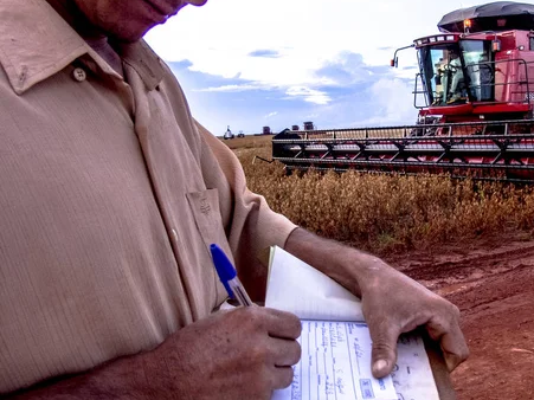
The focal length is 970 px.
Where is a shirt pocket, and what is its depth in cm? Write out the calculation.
Pixel: (208, 234)
Edges: (204, 189), (218, 304)
Apparent size = sqrt((218 - 204)^2 + (304 - 189)^2) = 116 px
Actual size: about 11.9 cm
Depth = focal length * actual size / apparent size = 970 * 11.9 / 116 = 99.5 cm
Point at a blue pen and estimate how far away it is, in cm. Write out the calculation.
Pixel: (229, 276)
Edges: (211, 245), (245, 305)
Apparent size = sqrt((245 - 211)^2 + (305 - 245)^2) = 69 px
Actual size: about 6.7 cm
Depth = focal length * actual size / apparent size = 970 * 6.7 / 69 = 94.2 cm
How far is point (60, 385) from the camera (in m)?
0.79
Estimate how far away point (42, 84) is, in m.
0.82
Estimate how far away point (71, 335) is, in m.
0.80
